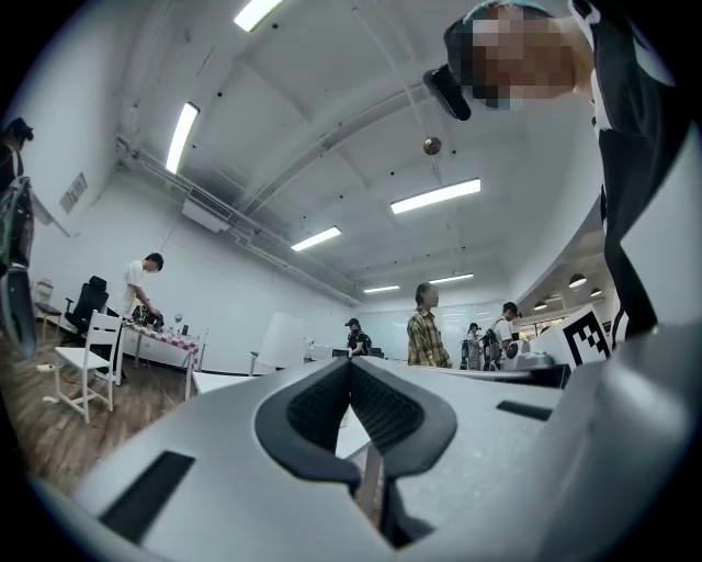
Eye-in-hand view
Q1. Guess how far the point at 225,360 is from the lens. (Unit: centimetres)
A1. 276

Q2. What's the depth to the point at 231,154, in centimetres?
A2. 186

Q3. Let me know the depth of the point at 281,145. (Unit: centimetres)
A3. 187

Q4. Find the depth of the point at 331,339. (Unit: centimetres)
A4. 548

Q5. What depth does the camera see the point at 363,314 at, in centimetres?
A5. 644

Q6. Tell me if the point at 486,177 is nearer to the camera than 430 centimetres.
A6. yes

